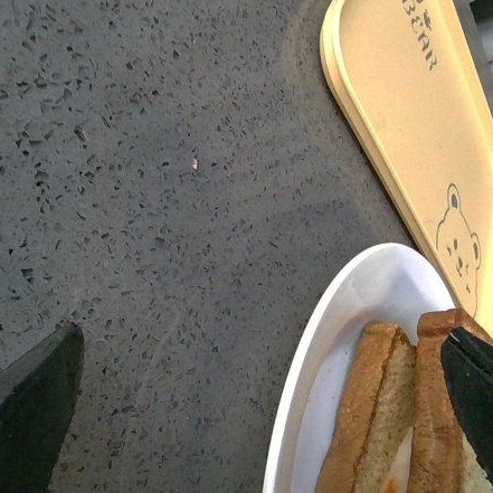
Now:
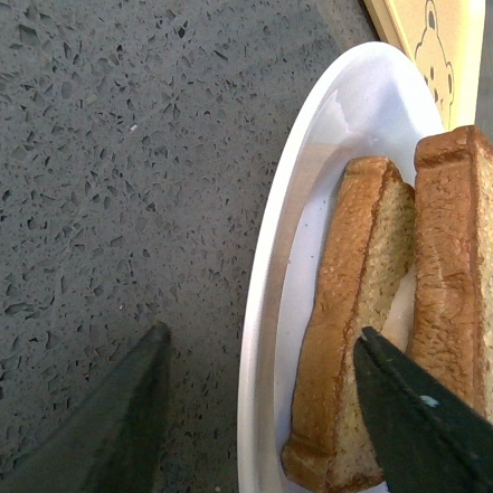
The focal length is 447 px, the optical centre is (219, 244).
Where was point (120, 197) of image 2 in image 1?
[197, 341]
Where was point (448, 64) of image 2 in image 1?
[474, 234]
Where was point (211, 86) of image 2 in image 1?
[264, 266]
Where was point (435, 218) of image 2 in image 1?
[429, 379]
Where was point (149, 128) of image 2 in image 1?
[220, 295]
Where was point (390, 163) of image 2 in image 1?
[399, 329]
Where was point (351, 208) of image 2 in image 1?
[366, 361]
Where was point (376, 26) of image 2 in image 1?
[399, 212]
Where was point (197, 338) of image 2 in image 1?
[235, 451]
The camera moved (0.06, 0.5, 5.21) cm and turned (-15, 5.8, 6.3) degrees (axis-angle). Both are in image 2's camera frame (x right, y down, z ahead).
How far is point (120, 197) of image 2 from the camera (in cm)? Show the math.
Same point in image 1: (197, 341)
Lens distortion: small
Corrected for the turn = (197, 341) rotated by (15, -5.8, -6.3) degrees = (156, 227)
Parallax in x = 156 - 120 = 36 px
Pixels from centre = 156 - 219 = -63 px
Depth = (focal length · move right - pixels from centre · move ahead) / parallax = (447 · 0.06 - (-63) · 5.21) / 36 = (26.82 - (-328.23)) / 36 = 355.05 / 36 = 9.9 cm
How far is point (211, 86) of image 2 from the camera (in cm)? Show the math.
Same point in image 1: (264, 266)
Lens distortion: small
Corrected for the turn = (264, 266) rotated by (15, -5.8, -6.3) degrees = (215, 145)
Parallax in y = 145 - 86 = 59 px
Pixels from centre = 145 - 244 = -99 px
Depth = (focal length · move down - pixels from centre · move ahead) / parallax = (447 · 0.5 - (-99) · 5.21) / 59 = (223.5 - (-515.79)) / 59 = 739.29 / 59 = 12.5 cm
